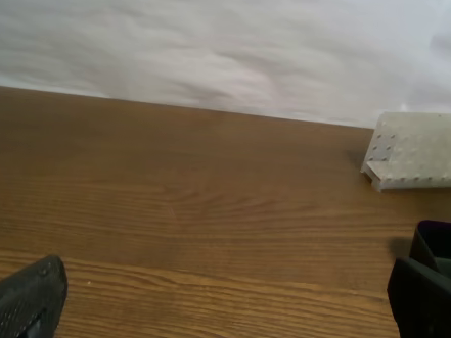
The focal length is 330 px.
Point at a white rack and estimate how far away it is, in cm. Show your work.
Pixel: (432, 149)
Endpoints: (438, 113), (438, 186)
Size in the image = 186 - 113 = 73 px
Real size ≈ 10.2 cm
Distance from the camera = focal length × real size / size in the image = 330 × 10.2 / 73 = 46.1 cm
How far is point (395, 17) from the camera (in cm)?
54.1
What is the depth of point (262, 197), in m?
0.42
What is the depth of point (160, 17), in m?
0.56
